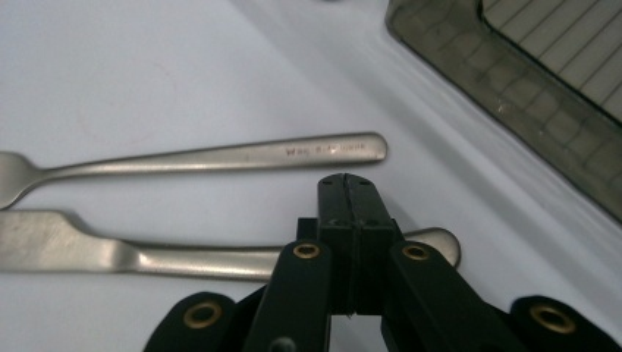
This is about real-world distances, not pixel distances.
> Any idea how far point (x=247, y=250) is from point (x=562, y=150)? Tell me briefly.
Best guess: 0.120 metres.
> Depth of point (x=109, y=55) minus depth of point (x=247, y=250)? Tell me briefly.
Point (x=109, y=55) is 0.025 metres farther back.
> How far into the scene is point (x=562, y=150), counting from the camera? Tell me briefly.
Roughly 0.116 metres.
> i need the depth for point (x=583, y=154)
Tell me briefly.
Depth: 0.115 metres.
> Camera-to-point (x=194, y=138) range? Tell me briefly.
Looks like 0.122 metres.
> Can you tell how far point (x=151, y=299) is from the camera? Tell me briefly.
About 0.104 metres from the camera.
> How far away does point (x=260, y=123) sit from the point where this was shot? Tell me briefly.
The camera is 0.124 metres from point (x=260, y=123).
